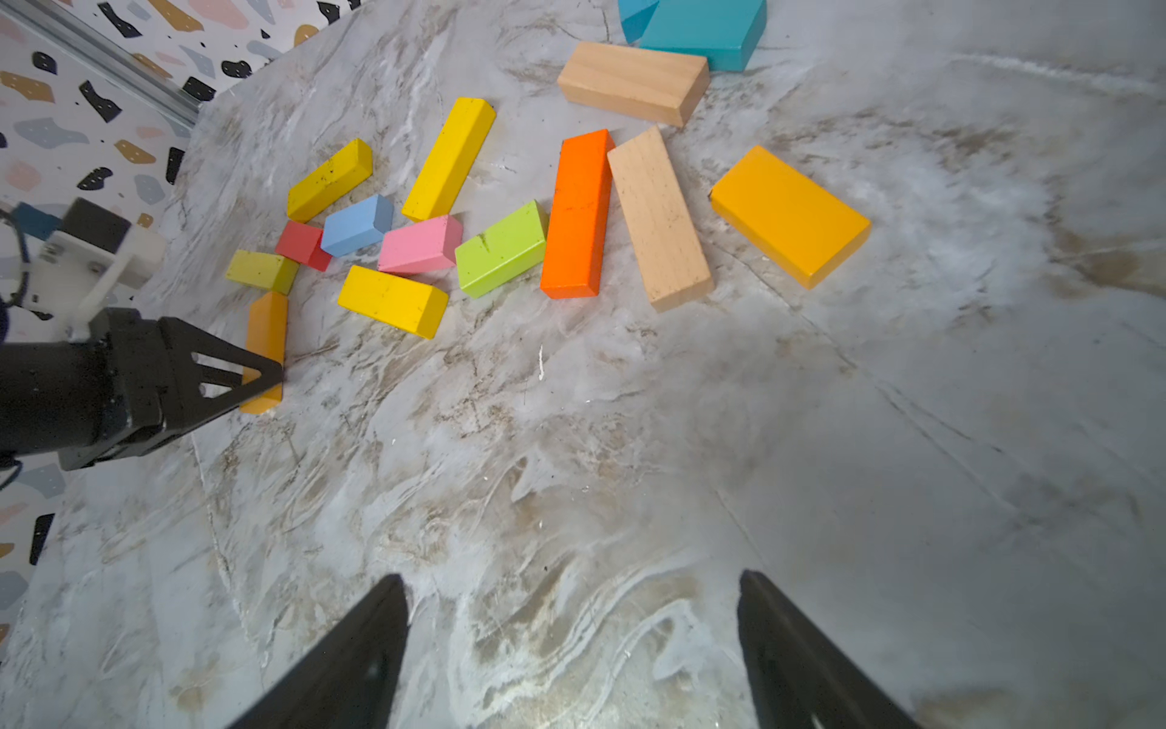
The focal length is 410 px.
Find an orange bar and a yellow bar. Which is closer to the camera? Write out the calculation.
Orange bar: pixel (577, 234), depth ≈ 21.6 cm
Yellow bar: pixel (471, 115), depth ≈ 28.4 cm
Comparison: 21.6 < 28.4
Answer: orange bar
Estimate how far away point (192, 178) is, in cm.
53.2
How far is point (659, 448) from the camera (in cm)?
18.3
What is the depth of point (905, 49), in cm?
18.1
